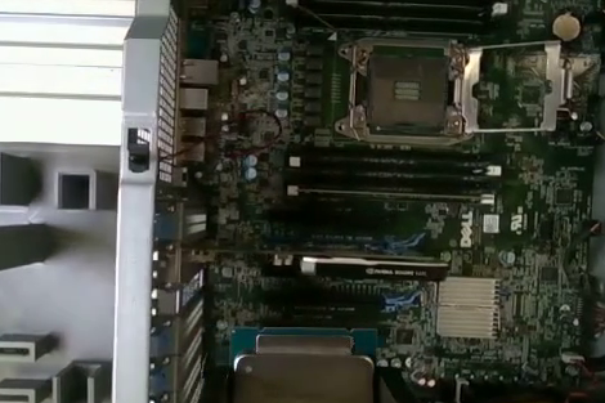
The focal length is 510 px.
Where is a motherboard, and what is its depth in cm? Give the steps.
Pixel: (389, 156)
Endpoints: (190, 174), (592, 182)
Apparent span = √((592 − 190)² + (182 − 174)²) = 402 px
True span ≈ 29.9 cm
Depth = focal length × true span / apparent span = 510 × 29.9 / 402 = 37.9 cm
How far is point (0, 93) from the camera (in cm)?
40.2
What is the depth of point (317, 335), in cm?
16.2
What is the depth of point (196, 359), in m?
0.348
